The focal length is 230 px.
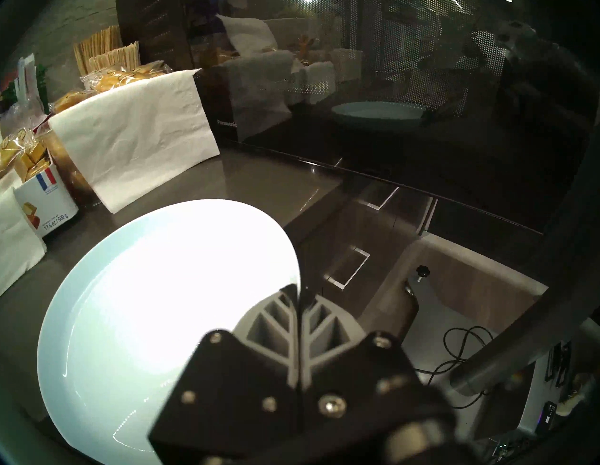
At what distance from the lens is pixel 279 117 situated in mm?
267

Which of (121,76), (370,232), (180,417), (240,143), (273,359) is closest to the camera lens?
(180,417)

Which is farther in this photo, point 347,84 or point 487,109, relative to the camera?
point 347,84

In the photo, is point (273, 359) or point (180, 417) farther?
point (273, 359)

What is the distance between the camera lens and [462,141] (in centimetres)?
17.6

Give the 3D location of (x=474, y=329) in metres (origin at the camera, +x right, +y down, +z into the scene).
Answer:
(0.725, 0.404, 0.856)

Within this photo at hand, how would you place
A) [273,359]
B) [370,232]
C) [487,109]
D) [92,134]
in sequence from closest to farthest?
[273,359] → [487,109] → [92,134] → [370,232]

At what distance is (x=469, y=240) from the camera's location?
1203mm

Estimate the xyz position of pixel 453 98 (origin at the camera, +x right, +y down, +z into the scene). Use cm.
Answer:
(12.2, -10.7, 16.2)

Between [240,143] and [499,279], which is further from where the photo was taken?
[499,279]

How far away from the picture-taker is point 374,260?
0.65 m

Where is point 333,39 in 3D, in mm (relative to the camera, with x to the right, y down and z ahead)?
(30, -172, 183)

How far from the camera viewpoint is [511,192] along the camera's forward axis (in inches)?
6.83

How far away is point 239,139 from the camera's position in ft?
1.06

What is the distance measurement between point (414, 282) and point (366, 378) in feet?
3.72

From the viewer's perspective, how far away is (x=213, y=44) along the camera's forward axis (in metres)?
0.25

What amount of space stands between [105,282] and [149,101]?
19.4 cm

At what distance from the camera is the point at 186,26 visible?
9.59 inches

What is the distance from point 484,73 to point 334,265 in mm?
322

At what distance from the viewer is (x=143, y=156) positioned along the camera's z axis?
25.1 centimetres

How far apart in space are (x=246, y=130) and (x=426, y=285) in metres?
1.05

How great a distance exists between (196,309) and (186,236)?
62mm

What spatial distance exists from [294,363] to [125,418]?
150 mm
